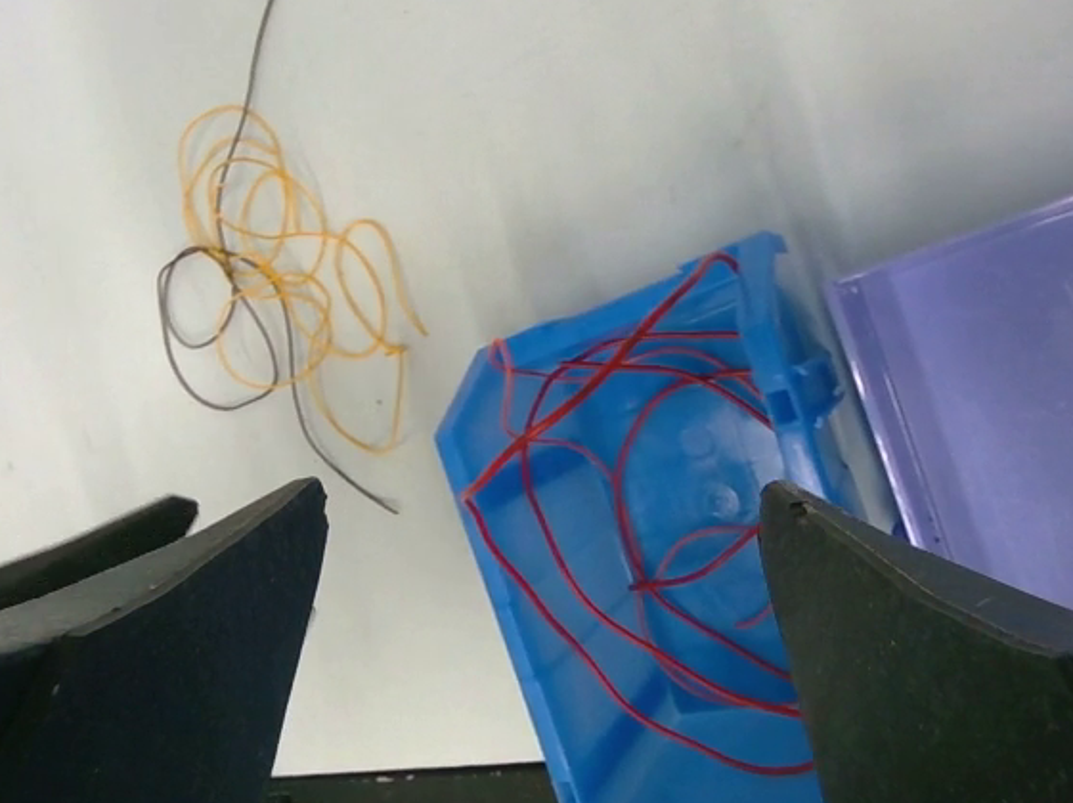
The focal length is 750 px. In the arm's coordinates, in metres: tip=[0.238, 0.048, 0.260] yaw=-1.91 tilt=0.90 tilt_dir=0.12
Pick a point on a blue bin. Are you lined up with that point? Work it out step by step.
Blue bin: pixel (637, 792)
Where the gripper would land if lowered vertically: (791, 388)
Gap right in the picture ≈ -0.050 m
Gap up in the picture ≈ -0.185 m
Picture right, in the arm's axes = (cos(yaw), sin(yaw)) = (cos(-1.91), sin(-1.91)) = (-0.333, -0.943)
Picture up, in the arm's axes = (-sin(yaw), cos(yaw)) = (0.943, -0.333)
Move = gap right · picture right + gap up · picture up = -0.050 · (-0.333, -0.943) + (-0.185) · (0.943, -0.333) = (-0.158, 0.109) m
New position = tip + move = (0.238, 0.048) + (-0.158, 0.109) = (0.080, 0.157) m
Distance to move = √((-0.158)² + 0.109²) = 0.192 m
Lined up (within 0.02 m)? 0.192 ≥ 0.02, so no
